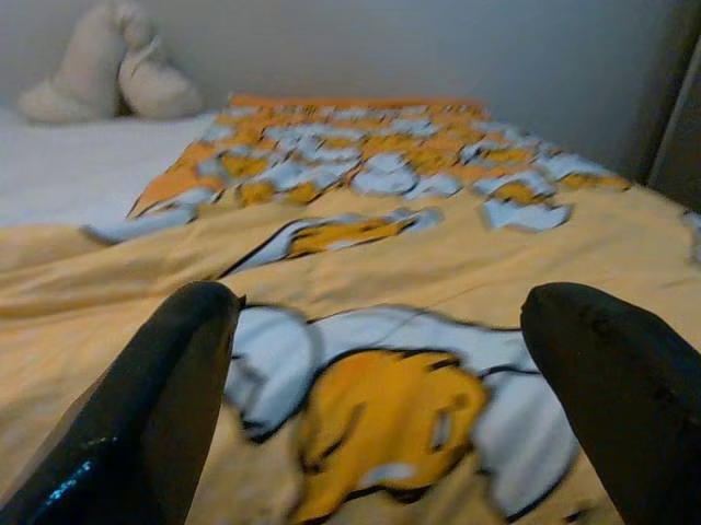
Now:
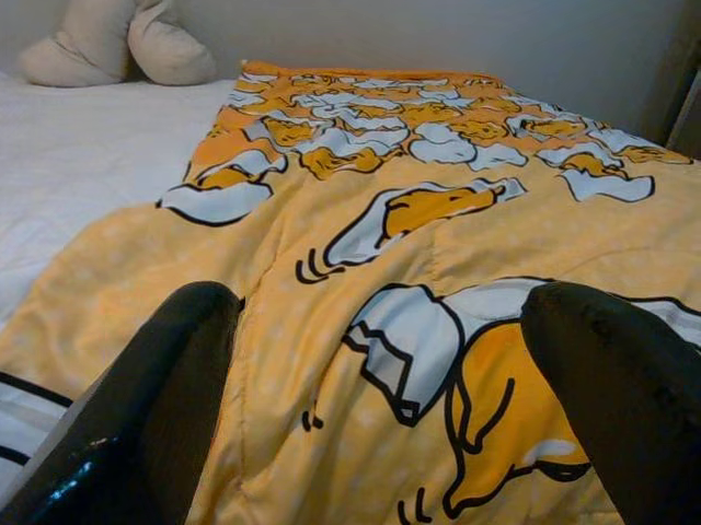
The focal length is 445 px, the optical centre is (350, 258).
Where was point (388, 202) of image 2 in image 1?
[296, 232]
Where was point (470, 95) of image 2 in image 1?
[440, 122]
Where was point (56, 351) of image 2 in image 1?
out of view
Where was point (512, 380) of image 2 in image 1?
[359, 405]
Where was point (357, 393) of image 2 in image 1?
hidden
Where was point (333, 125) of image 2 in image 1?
[287, 157]
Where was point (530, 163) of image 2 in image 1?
[461, 192]
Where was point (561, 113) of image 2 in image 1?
[524, 138]
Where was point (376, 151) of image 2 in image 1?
[319, 183]
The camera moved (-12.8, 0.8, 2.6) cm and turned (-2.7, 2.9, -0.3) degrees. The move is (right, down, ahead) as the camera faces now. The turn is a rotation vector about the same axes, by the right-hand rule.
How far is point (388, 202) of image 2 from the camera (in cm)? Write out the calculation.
In image 1: (296, 232)
Lens distortion: small
With the camera's turn undone = (296, 232) rotated by (2.7, -2.9, 0.3) degrees = (273, 210)
Disparity in x = 273 - 388 = -115 px
Pixels from centre = 273 - 350 = -77 px
Depth = (focal length * move right - pixels from centre * move ahead) / disparity = (445 * (-12.8) - (-77) * 2.6) / (-115) = (-5696 - (-200.2)) / (-115) = -5495.8 / (-115) = 47.8 cm
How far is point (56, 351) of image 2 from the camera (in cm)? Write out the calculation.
In image 1: out of view, so can't triangulate
Depth ~ 30.4 cm
